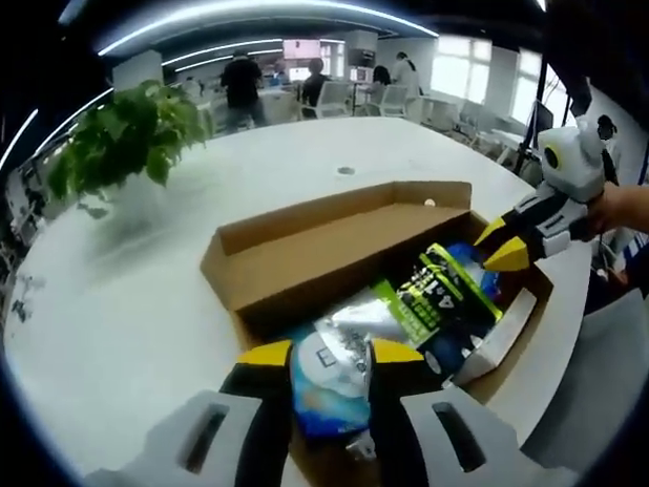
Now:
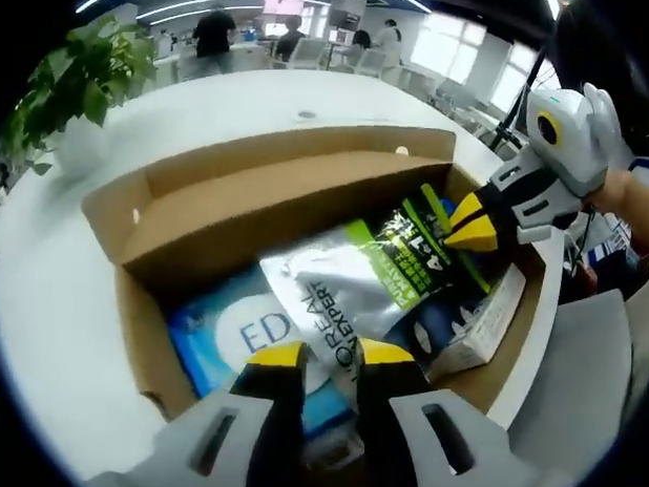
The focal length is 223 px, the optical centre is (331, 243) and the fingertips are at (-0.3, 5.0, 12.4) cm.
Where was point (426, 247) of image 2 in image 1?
[440, 289]
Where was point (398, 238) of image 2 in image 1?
[414, 288]
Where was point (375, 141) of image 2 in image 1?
[407, 195]
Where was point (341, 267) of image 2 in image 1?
[369, 316]
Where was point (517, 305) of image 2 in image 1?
[525, 322]
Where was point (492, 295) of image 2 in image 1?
[500, 319]
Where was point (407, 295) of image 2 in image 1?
[420, 332]
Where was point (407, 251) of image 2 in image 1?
[422, 297]
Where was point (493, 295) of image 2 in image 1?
[501, 319]
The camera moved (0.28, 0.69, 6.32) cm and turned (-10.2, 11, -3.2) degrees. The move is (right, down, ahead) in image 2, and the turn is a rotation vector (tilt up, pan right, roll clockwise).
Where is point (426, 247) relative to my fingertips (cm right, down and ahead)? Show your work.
Same point in image 1: (440, 289)
Lens distortion: too large to triangulate
Estimated depth ≈ 16.2 cm
Right of the camera ≈ 7.4 cm
Down from the camera ≈ 0.2 cm
From the fingertips = (right, down, depth) − fingertips = (7.4, 0.2, 16.2) − (-0.3, 5.0, 12.4) = (7.7, -4.8, 3.8) cm
Would the fingertips close on that exact spot? no
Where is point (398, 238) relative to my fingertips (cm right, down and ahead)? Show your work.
Same point in image 1: (414, 288)
Lens distortion: too large to triangulate
Estimated depth ≈ 16.2 cm
Right of the camera = (x − centre x) × depth / focal length = (398 − 331) × 16.2 / 223 = 4.9 cm
Down from the camera = (y − centre y) × depth / focal length = (238 − 243) × 16.2 / 223 = -0.4 cm
From the fingertips = (right, down, depth) − fingertips = (4.9, -0.4, 16.2) − (-0.3, 5.0, 12.4) = (5.2, -5.4, 3.8) cm
Would the fingertips close on that exact spot? no
